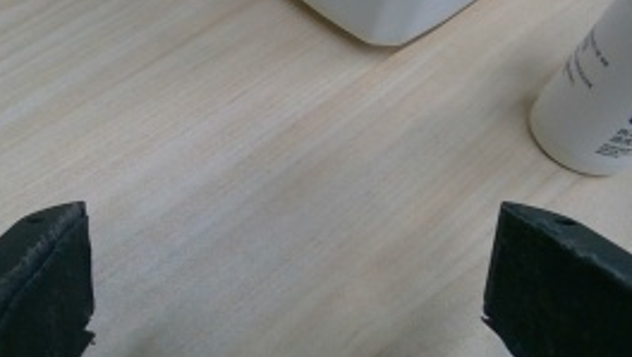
Prompt: What's the z-distance of pixel (132, 312) from the camera?
Options: 42.7 cm | 6.0 cm | 22.3 cm | 11.6 cm
Response: 11.6 cm

Prompt: What's the z-distance of pixel (288, 178) from the camera?
Options: 20.9 cm | 14.2 cm
Response: 14.2 cm

Prompt: What's the z-distance of pixel (120, 44) from the camera?
Options: 10.2 cm | 15.8 cm
Response: 15.8 cm

Prompt: What's the z-distance of pixel (259, 312) from the camera?
Options: 21.9 cm | 12.1 cm
Response: 12.1 cm

